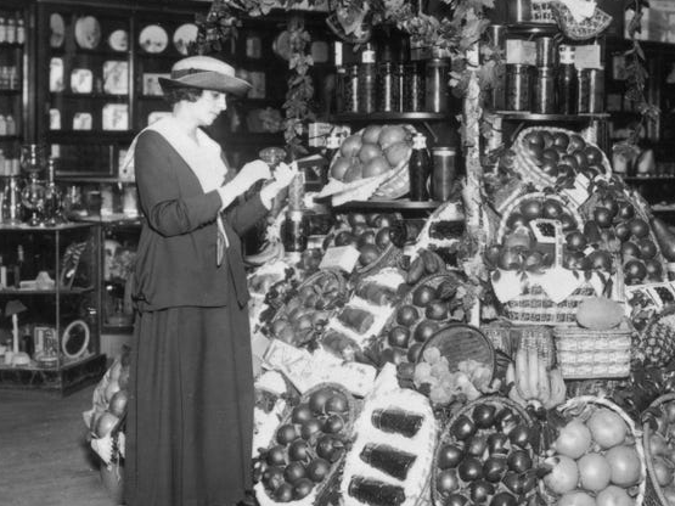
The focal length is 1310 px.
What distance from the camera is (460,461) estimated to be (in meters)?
4.48

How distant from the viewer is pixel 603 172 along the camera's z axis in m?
6.09

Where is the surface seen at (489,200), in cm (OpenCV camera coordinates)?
(67, -23, 576)

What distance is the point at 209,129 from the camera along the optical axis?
10.9m

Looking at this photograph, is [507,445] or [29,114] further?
[29,114]

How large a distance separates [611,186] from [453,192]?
2.53ft

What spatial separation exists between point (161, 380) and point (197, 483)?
0.40 metres

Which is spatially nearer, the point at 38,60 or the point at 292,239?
the point at 292,239

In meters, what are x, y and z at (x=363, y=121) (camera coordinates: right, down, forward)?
(0.12, -0.63, 6.25)

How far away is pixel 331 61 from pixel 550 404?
23.1 ft

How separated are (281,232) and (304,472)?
2174mm

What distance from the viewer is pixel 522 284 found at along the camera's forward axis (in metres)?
5.12

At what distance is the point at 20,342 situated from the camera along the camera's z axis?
350 inches

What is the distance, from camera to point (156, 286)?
4.57 m

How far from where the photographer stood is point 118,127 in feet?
34.7

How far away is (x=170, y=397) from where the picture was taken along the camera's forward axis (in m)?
4.57

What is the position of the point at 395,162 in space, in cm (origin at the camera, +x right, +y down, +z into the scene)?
(27, -41, 594)

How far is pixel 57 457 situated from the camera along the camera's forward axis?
674 cm

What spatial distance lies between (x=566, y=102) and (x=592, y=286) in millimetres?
1321

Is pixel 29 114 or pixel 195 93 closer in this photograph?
pixel 195 93

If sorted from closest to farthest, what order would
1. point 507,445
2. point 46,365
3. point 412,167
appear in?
point 507,445 < point 412,167 < point 46,365

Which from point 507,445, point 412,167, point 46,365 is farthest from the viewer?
point 46,365

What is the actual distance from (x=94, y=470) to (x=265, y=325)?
4.38ft
